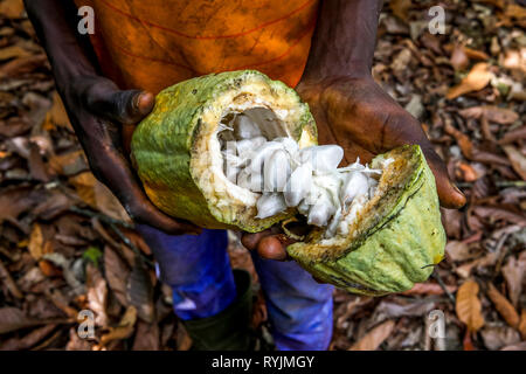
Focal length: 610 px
The breadth of the pod husk near (196,152) is about 10.8 cm.
The pod husk near (196,152) sits 37.4 cm from the camera.
The length of the white cocoa bean near (323,157) is about 2.8 cm.
Measured across, the white cocoa bean near (323,157) comes to 1.8 cm.
Measured from the camera, the white cocoa bean near (323,157) is 39.8 cm away.
